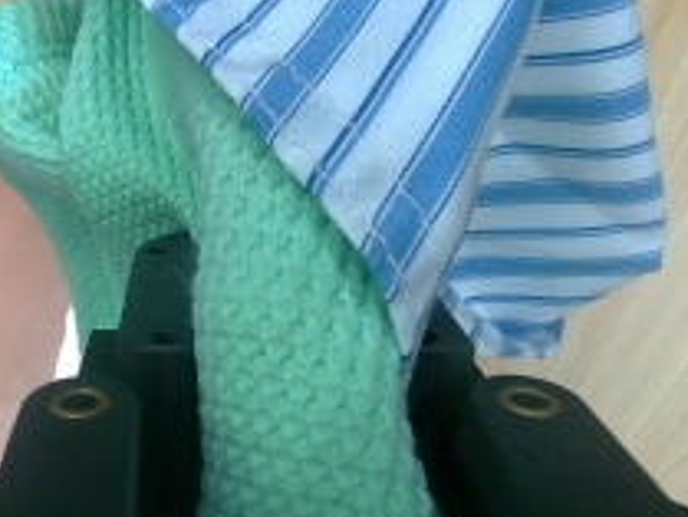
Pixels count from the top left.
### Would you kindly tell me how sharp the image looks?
Slightly soft and low resolution.

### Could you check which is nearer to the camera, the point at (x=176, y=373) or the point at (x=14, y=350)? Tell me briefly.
The point at (x=176, y=373) is nearer.

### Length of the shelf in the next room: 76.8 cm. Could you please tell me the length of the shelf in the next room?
The shelf in the next room is 76.8 cm long.

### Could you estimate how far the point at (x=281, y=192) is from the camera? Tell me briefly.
The depth is 8.2 centimeters.

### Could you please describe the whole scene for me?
A green textured knit fabric and a blue and white striped fabric hang close to the camera, with the green one passing between two dark gripper fingers. A pale, wood-like surface is visible on the right, and a pinkish area is at the left edge.

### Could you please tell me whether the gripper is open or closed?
The gripper is open, with its fingers apart.

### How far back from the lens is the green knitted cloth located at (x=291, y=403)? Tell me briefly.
7.4 centimeters, roughly.

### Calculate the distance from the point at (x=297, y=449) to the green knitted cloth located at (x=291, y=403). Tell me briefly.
About 0.5 centimeters.

